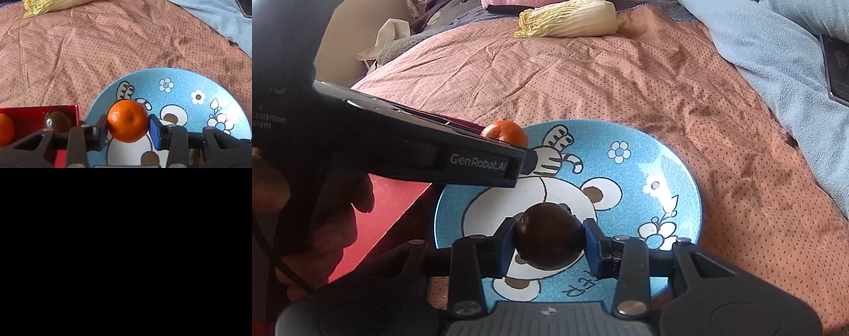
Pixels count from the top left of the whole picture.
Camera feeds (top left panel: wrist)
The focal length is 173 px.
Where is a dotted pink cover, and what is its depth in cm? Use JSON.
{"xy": [82, 45], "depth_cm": 30.5}
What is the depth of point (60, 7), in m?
0.400
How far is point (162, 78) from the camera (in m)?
0.252
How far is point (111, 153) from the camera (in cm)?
18.4
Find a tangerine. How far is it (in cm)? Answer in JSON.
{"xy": [127, 121], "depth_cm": 13.6}
